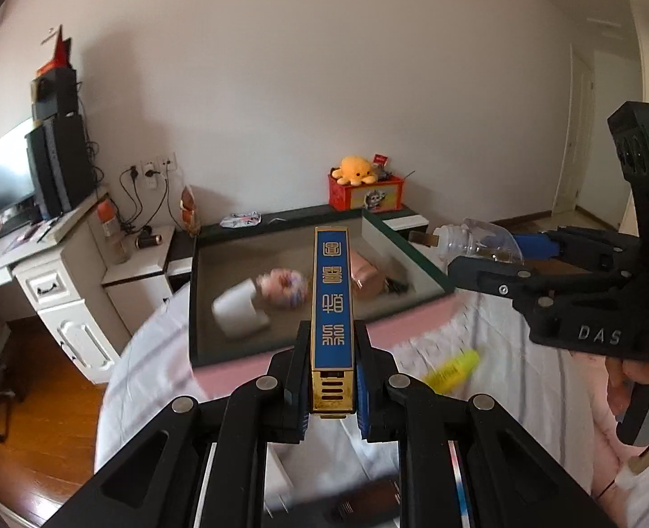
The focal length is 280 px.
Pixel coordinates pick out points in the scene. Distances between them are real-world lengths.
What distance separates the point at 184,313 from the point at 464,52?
1.92 m

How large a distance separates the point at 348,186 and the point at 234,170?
20.90 inches

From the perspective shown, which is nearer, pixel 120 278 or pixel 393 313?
pixel 393 313

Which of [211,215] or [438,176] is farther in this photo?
[438,176]

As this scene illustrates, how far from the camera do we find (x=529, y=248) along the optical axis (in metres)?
0.15

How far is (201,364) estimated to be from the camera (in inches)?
8.17

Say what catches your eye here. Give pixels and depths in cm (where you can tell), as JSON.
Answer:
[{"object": "long black case", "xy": [362, 501]}, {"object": "pink tray", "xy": [234, 373], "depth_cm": 22.1}, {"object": "white cup", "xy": [239, 314], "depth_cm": 27.5}]

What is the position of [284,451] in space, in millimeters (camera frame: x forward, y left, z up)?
(191, 34, -156)

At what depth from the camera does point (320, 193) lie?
139.7cm

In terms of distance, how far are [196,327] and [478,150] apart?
198.5 centimetres

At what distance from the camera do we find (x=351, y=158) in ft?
3.92

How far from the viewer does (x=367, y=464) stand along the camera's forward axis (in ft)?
0.59

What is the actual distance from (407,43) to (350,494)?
169.0 centimetres

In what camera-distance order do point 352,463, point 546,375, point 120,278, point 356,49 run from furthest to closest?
1. point 356,49
2. point 120,278
3. point 546,375
4. point 352,463

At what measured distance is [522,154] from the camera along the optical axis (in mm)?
1759

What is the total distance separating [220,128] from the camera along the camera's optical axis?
3.467 feet

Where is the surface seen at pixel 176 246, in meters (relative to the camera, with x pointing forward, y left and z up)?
(1.092, 0.650, 0.074)

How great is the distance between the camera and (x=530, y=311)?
92 millimetres
